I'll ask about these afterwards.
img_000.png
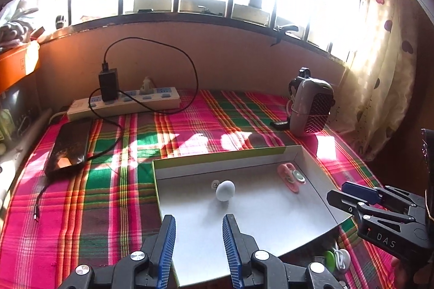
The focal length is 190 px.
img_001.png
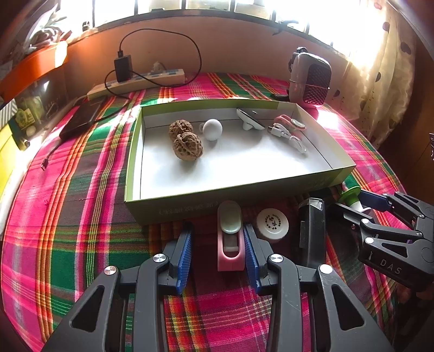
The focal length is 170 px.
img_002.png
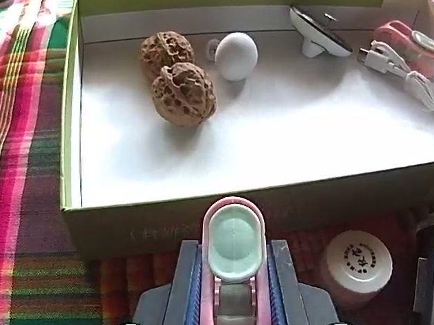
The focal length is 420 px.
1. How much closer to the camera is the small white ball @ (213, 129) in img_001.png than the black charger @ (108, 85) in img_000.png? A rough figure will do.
14 cm
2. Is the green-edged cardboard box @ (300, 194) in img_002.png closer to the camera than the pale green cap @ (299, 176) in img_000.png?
Yes
